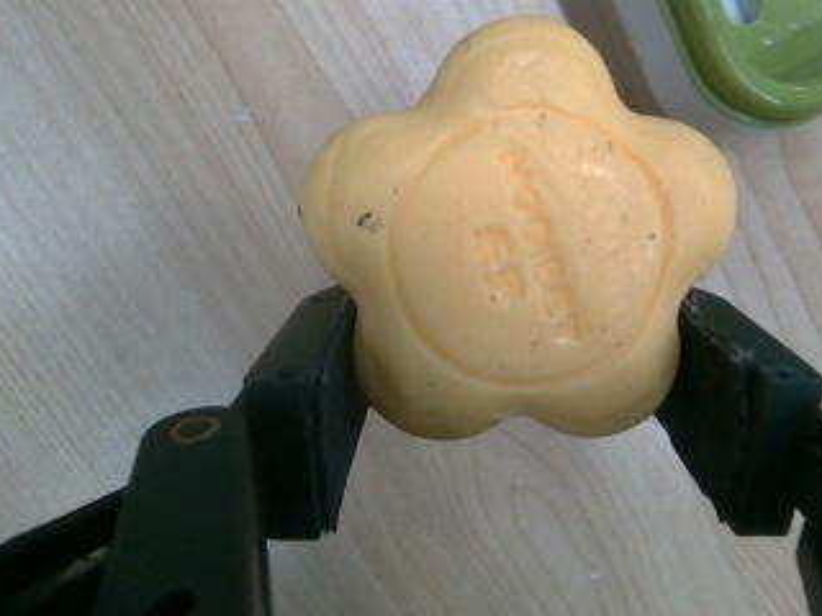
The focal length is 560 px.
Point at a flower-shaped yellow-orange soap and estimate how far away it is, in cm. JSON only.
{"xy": [520, 209], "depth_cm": 6.3}
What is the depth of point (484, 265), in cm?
6.4
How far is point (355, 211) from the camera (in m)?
0.063
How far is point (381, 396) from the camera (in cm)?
7.5
